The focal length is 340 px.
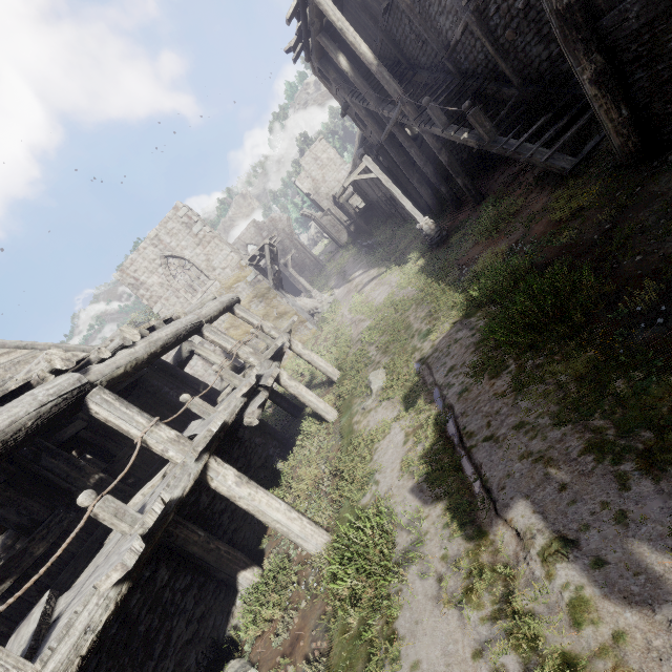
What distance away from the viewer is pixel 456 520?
153 inches

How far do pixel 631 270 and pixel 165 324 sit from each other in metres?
9.29

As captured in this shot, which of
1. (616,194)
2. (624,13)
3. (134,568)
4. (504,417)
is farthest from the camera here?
(616,194)

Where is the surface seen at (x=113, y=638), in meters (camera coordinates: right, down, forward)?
(-3.26, 4.45, 4.94)

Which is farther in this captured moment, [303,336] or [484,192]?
[303,336]

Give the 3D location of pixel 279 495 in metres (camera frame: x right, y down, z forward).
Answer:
(-1.42, 4.02, 8.48)

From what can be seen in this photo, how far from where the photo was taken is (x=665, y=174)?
5.78 m

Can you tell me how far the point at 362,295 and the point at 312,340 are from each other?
4716 mm

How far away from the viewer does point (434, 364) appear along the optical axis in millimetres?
7215

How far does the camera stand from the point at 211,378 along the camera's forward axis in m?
23.2

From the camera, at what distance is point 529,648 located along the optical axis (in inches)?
103

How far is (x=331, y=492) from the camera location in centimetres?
679

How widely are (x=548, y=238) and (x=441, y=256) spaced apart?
228 inches

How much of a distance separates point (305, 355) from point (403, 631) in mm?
9067

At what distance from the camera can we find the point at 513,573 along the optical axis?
3.10 meters

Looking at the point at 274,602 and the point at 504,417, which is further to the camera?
the point at 274,602

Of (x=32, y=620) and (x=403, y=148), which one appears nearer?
(x=32, y=620)

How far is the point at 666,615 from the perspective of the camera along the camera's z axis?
2.19m

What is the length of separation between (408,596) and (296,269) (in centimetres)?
4276

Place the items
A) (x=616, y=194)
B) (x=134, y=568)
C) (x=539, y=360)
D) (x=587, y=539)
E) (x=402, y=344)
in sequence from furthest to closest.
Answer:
(x=402, y=344) > (x=616, y=194) > (x=539, y=360) > (x=134, y=568) > (x=587, y=539)

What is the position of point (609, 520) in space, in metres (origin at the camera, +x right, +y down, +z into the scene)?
(2.28, 1.53, 2.80)

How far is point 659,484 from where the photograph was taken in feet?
8.82

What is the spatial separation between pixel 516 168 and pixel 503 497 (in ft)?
43.7
